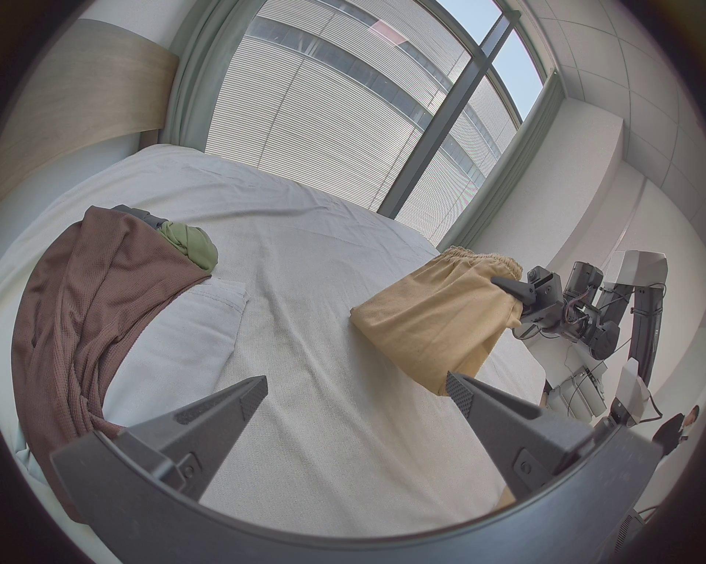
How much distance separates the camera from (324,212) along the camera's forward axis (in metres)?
0.77

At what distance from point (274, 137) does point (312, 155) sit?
25.9 centimetres

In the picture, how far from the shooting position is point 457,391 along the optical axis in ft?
0.27

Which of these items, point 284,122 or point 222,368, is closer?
point 222,368

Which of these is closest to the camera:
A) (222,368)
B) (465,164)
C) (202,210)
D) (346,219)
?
(222,368)

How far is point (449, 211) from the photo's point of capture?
1634 mm

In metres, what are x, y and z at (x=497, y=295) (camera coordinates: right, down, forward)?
(0.180, 0.016, 0.203)

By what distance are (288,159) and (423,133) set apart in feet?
3.37

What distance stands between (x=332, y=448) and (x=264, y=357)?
0.468 ft

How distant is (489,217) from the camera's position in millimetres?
1668

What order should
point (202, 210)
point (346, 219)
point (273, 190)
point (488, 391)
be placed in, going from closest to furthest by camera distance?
point (488, 391) < point (202, 210) < point (273, 190) < point (346, 219)

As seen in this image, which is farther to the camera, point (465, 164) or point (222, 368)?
point (465, 164)

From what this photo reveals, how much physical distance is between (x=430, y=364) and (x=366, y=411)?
0.12 meters

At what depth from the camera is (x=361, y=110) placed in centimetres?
94.9

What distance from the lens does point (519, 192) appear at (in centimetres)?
146.9

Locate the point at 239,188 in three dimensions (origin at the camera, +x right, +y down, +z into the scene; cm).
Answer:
(-39.5, -32.6, 55.8)

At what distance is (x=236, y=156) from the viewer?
2.878 feet

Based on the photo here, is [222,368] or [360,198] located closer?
[222,368]

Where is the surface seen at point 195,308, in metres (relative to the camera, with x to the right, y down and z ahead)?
(-0.192, 0.031, 0.190)

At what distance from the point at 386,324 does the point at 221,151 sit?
1275 mm

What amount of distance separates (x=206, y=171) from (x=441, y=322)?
898 millimetres

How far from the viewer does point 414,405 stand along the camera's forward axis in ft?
0.91

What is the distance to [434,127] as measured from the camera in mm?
1109
